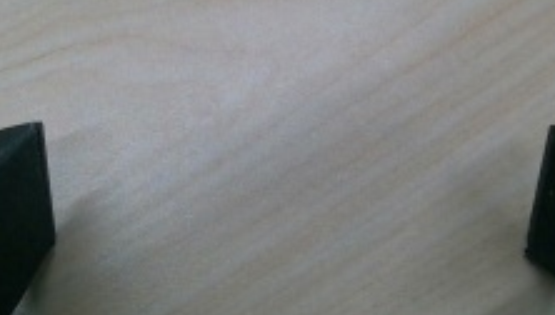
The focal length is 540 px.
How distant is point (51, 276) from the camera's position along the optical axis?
99 millimetres

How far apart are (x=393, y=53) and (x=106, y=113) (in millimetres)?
64

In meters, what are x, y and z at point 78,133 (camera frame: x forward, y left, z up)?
(0.110, 0.041, 0.005)

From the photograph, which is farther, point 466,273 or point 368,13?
point 368,13

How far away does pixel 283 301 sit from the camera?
0.10 metres

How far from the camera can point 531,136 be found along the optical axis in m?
0.11

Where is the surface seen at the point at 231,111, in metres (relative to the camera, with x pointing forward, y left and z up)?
(0.113, 0.010, 0.010)

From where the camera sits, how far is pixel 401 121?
0.11 m

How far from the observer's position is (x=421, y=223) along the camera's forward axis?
10.6 centimetres

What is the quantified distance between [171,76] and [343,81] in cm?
3.7

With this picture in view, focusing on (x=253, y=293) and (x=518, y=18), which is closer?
(x=253, y=293)

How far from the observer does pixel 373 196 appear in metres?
0.11

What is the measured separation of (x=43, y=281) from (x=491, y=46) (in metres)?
0.10

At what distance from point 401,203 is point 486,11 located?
0.05 meters

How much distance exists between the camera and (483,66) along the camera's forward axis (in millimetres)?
120

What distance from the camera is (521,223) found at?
107mm

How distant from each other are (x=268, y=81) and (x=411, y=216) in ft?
0.13

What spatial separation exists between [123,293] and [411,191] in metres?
0.06

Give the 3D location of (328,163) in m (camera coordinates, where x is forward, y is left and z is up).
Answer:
(0.110, -0.010, -0.001)

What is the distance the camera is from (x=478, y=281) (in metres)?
0.10
